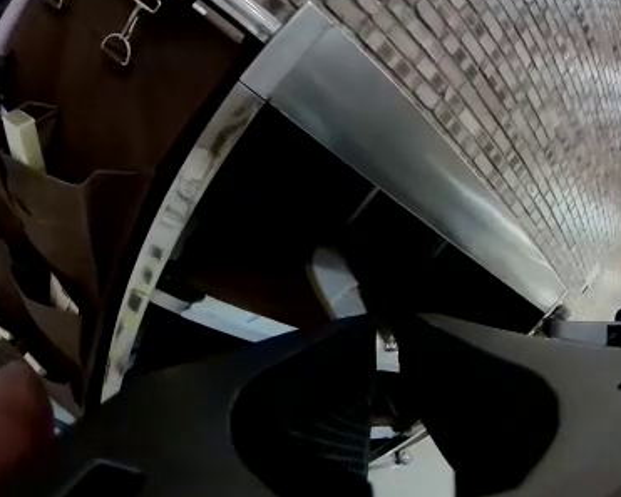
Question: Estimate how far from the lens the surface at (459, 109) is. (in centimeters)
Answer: 62.2 cm

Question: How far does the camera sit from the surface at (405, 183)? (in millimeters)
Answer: 216 mm

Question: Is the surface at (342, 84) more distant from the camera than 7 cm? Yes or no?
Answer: yes

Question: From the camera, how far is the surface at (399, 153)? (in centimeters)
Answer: 19.9 cm

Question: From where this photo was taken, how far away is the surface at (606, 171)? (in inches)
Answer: 32.8 in

